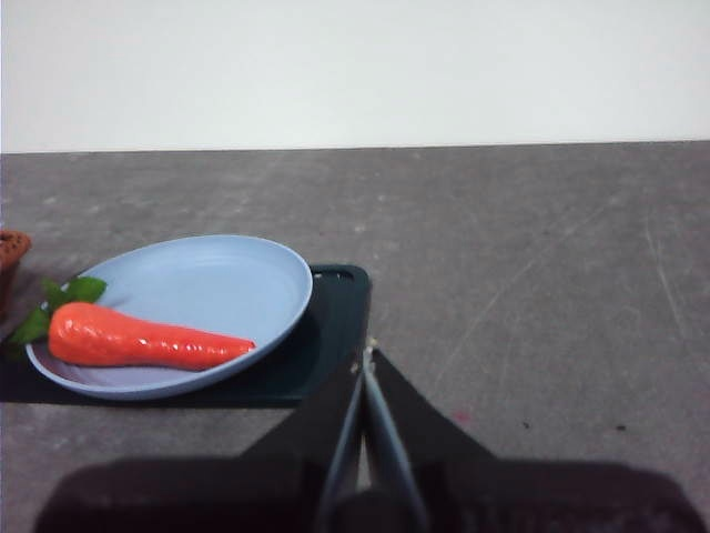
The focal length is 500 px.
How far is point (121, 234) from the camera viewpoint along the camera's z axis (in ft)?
1.768

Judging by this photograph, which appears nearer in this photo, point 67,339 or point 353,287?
point 67,339

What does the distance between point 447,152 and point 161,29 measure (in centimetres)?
43.8

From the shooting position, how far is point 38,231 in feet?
1.823

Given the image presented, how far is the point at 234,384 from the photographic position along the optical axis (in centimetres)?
32.2

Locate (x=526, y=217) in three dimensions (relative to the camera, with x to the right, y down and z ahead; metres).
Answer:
(0.169, -0.050, 0.522)

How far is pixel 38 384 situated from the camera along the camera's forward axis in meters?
0.334

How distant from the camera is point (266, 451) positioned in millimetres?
79

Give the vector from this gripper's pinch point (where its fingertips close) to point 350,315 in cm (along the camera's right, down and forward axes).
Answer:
(-1.2, 0.9, 25.7)

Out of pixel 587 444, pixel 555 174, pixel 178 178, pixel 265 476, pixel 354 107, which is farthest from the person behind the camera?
pixel 354 107

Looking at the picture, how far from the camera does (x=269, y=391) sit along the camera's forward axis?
315 mm

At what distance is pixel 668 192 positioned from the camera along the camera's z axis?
21.74 inches

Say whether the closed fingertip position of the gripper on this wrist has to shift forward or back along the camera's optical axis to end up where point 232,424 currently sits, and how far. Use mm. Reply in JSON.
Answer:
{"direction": "forward", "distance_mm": 179}

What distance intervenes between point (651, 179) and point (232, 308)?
0.498 m

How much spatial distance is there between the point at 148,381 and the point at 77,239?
0.934 ft

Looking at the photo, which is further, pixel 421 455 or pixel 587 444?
pixel 587 444

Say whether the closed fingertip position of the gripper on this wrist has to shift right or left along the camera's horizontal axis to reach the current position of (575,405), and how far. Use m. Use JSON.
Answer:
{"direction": "right", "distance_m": 0.125}

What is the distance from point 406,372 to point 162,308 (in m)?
0.204

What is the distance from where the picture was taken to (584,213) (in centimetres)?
52.0

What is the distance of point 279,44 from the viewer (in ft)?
2.295

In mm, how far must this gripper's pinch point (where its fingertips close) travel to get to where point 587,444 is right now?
207

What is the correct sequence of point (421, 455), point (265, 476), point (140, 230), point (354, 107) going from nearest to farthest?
point (265, 476) → point (421, 455) → point (140, 230) → point (354, 107)

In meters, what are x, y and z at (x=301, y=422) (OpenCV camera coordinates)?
(-0.011, 0.028, 0.090)

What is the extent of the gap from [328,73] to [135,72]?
28.8cm

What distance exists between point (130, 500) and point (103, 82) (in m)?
0.844

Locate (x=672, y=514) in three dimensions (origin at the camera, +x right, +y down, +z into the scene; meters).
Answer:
(0.033, 0.026, 0.053)

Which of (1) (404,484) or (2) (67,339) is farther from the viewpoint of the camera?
(2) (67,339)
